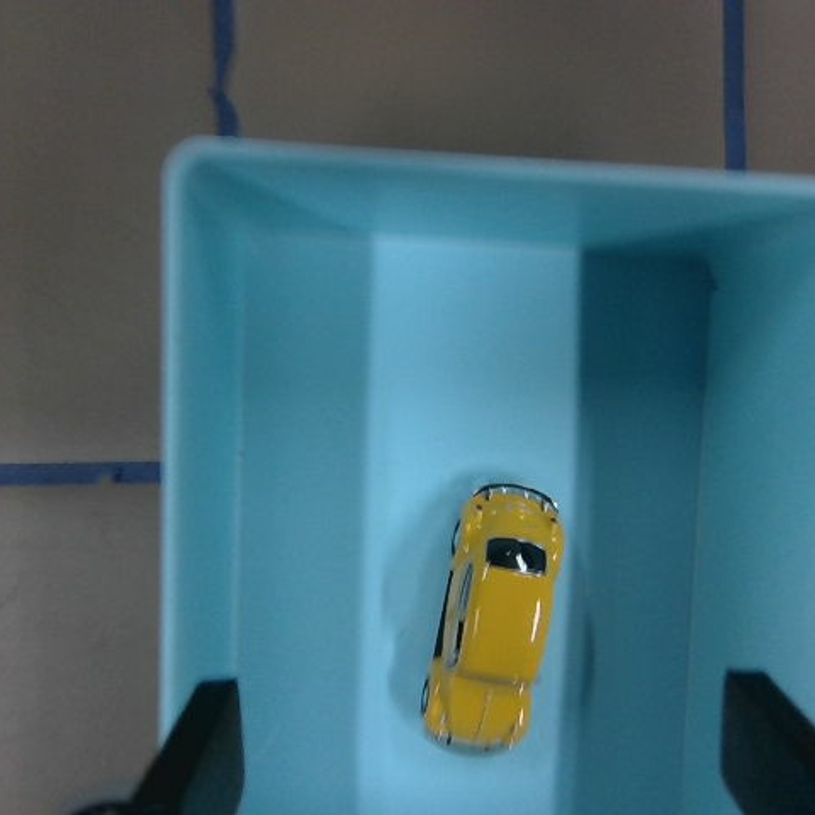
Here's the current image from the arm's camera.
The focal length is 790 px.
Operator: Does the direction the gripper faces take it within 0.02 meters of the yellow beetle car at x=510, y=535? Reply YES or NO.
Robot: NO
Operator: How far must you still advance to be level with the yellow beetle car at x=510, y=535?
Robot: 7.0 inches
